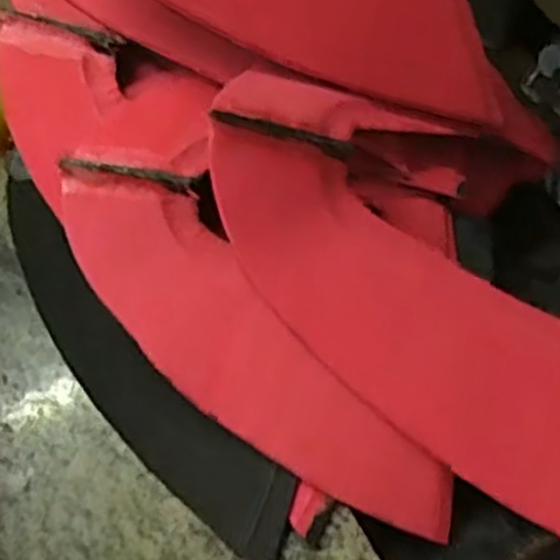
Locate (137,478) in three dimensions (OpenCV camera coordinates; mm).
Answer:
(-50, 69, 296)

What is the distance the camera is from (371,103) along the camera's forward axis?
0.995 ft

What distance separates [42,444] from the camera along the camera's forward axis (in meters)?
0.303

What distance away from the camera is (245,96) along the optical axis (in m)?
0.277

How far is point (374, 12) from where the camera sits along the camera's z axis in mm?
311

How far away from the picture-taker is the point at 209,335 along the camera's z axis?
28.5cm

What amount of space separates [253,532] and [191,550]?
0.022m

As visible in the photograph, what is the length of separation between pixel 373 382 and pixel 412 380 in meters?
0.015

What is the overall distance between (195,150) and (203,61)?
36 millimetres

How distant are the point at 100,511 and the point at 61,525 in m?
0.013

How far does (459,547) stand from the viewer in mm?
299

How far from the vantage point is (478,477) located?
29.0 cm

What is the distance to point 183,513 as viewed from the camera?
0.288 meters

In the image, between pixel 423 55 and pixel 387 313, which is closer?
pixel 387 313

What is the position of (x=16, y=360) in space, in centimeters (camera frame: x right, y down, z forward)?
(-10.0, 3.0, 32.1)

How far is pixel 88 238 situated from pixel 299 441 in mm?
102

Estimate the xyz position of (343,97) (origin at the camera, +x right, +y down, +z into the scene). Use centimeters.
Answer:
(2.4, -6.9, 29.9)

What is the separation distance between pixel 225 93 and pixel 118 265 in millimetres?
71

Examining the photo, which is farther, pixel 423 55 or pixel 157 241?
pixel 423 55

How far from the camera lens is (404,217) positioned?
0.314 metres
